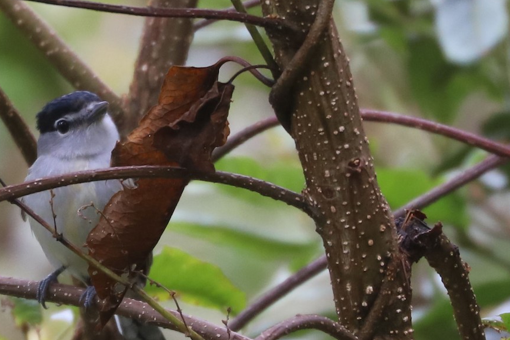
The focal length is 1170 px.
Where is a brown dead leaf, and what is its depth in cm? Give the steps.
Location: (157, 199)
Endpoints: (100, 320), (218, 63)
Apparent size = √((218 − 100)² + (320 − 63)²) = 283 px
True size ≈ 11.8 cm
Depth = focal length × true size ÷ apparent size = 1170 × 11.8 ÷ 283 = 48.8 cm
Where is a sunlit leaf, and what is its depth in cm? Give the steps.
Location: (194, 281)
Endpoints: (153, 263), (245, 302)
Apparent size = √((245 − 153)² + (302 − 263)²) = 100 px
True size ≈ 5.8 cm
Depth = focal length × true size ÷ apparent size = 1170 × 5.8 ÷ 100 = 67.9 cm
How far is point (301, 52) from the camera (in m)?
0.482
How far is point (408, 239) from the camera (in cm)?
48.7
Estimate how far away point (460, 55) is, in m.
0.771
